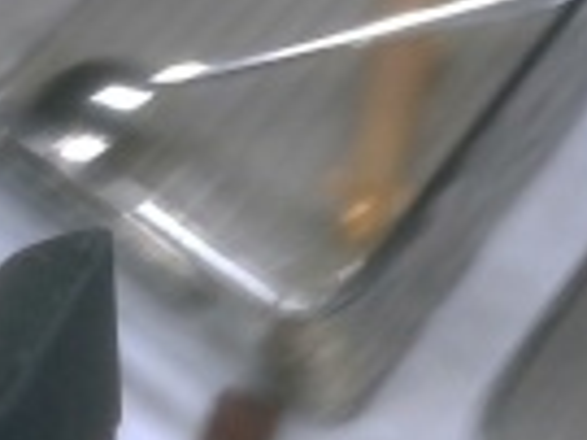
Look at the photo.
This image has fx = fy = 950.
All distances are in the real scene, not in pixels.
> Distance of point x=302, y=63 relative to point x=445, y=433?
approx 12 cm
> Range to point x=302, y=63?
Depth: 28 cm.
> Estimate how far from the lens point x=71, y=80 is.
Close to 27 cm.
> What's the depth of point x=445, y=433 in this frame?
23 cm or so.
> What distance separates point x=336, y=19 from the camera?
About 29 cm.
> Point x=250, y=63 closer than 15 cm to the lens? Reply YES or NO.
NO
